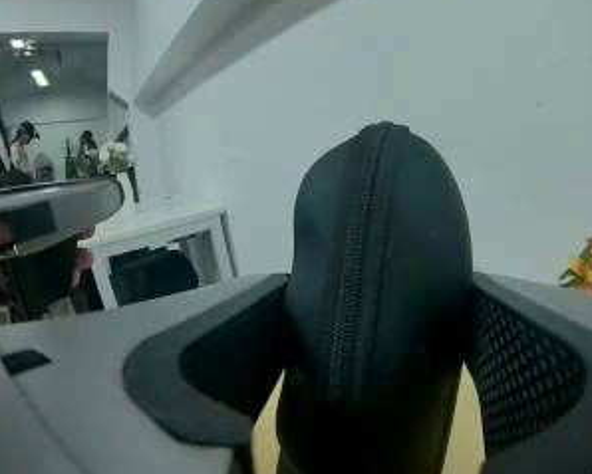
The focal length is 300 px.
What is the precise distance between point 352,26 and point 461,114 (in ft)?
1.031

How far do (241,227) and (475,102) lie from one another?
42.78 inches

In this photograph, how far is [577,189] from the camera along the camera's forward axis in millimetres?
302

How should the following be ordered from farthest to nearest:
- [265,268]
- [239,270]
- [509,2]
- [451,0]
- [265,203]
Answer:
[239,270] > [265,268] > [265,203] > [451,0] > [509,2]

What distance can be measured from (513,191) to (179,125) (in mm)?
1851

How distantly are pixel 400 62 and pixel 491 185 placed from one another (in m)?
0.280

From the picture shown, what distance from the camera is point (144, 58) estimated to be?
5.338ft

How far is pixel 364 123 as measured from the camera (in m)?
0.581

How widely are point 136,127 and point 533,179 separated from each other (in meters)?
2.886

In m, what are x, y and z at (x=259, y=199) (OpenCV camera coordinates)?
(-0.132, -0.130, 1.099)

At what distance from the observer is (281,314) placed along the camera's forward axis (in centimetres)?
12.1

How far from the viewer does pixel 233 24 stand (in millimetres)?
912

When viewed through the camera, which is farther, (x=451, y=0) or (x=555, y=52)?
(x=451, y=0)

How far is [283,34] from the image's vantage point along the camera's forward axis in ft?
2.326

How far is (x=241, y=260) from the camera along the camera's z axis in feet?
4.766

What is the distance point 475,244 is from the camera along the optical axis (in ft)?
1.546

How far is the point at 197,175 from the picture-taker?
167.0cm

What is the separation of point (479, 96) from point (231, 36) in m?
0.959

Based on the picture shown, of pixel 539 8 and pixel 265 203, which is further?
pixel 265 203

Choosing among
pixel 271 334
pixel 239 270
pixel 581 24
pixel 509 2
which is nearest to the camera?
pixel 271 334

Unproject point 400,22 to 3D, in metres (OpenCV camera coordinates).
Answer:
(0.176, -0.379, 0.420)

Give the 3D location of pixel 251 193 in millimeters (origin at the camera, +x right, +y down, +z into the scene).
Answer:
(-167, -156, 1141)

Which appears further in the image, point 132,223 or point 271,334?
point 132,223
